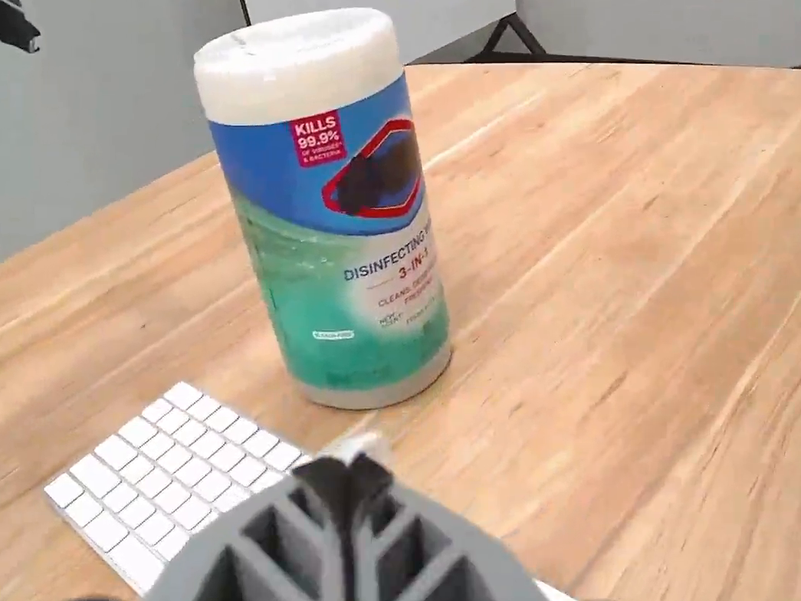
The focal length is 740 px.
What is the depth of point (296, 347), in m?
0.43
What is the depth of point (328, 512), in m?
0.10
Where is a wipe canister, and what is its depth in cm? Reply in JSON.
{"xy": [302, 98], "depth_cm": 34.5}
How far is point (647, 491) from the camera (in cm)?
35.0
